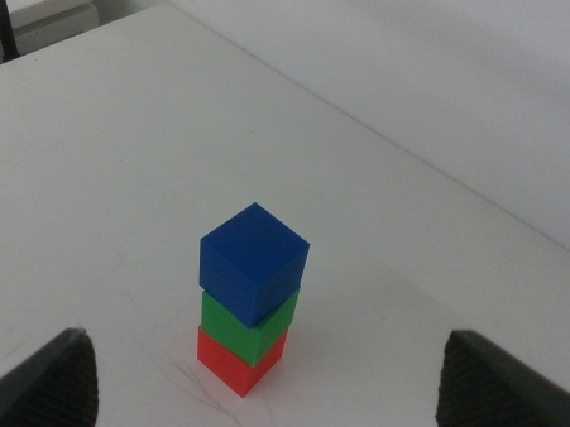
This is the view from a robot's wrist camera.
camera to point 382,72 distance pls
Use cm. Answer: Around 65.7 centimeters.
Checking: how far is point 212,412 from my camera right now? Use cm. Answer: About 42.8 centimeters from the camera.
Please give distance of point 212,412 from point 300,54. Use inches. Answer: About 18.3 inches, straight-line.
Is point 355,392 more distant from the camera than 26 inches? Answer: No.
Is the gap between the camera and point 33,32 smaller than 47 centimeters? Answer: No.
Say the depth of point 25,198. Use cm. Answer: It's roughly 54.4 centimeters from the lens.
